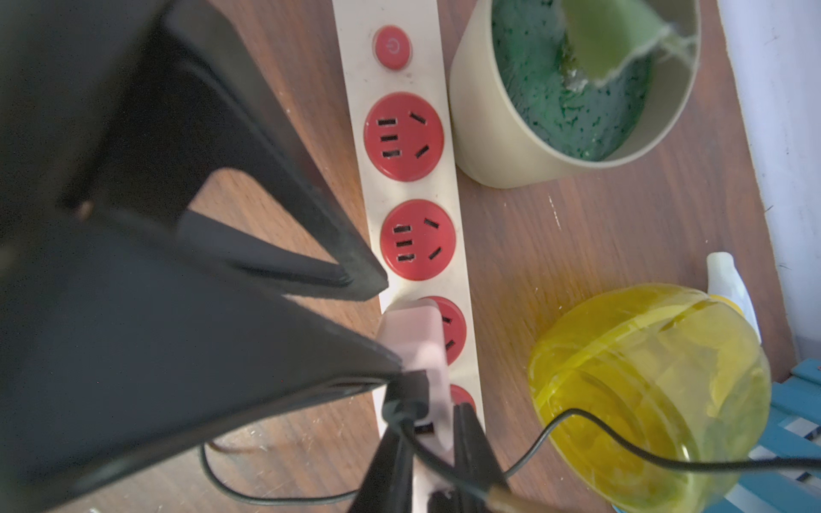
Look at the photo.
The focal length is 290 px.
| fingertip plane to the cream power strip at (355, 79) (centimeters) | 8.5 |
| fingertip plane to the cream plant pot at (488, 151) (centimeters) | 7.5 |
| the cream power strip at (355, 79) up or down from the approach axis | up |
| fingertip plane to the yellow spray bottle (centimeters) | 1.6 |
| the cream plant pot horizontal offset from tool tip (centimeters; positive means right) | +3.0 |
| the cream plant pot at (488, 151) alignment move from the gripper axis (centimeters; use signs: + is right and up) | [+3.0, +7.0] |
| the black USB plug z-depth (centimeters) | 8.2 |
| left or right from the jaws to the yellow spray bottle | right |
